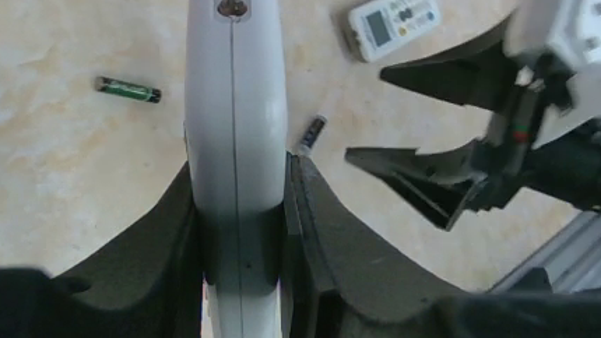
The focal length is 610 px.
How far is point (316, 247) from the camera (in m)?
0.097
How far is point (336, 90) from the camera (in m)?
0.524
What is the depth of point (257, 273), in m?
0.121
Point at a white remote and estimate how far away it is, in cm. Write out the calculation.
Pixel: (236, 71)
Edges: (189, 164), (284, 164)
Size in the image = 284 - 189 = 95 px
Real size ≈ 1.6 cm
Depth = focal length · real size / size in the image = 610 · 1.6 / 95 = 10.3 cm
